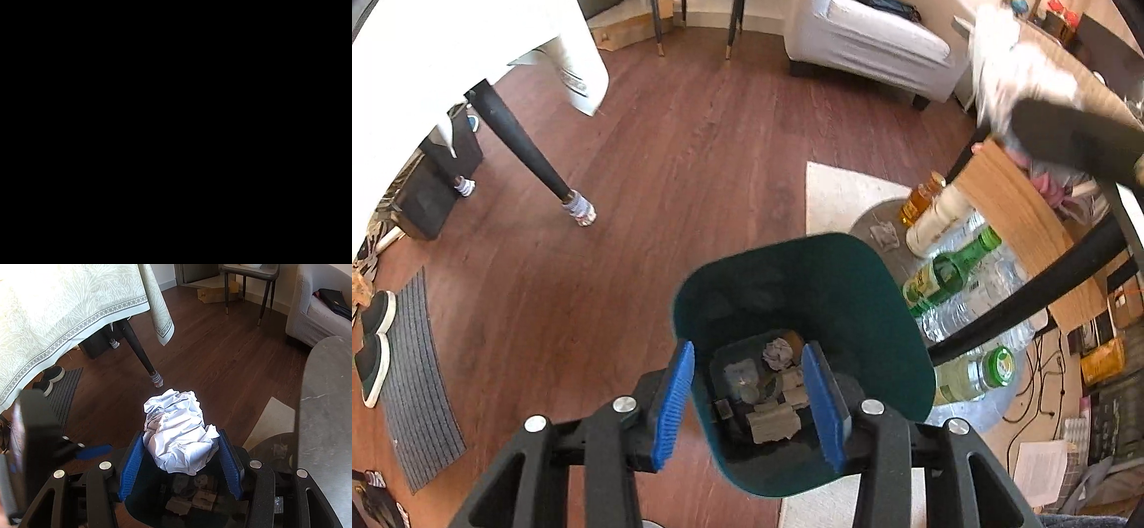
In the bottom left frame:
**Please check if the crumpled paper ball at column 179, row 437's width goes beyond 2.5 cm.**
yes

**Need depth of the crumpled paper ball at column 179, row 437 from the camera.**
9.9 cm.

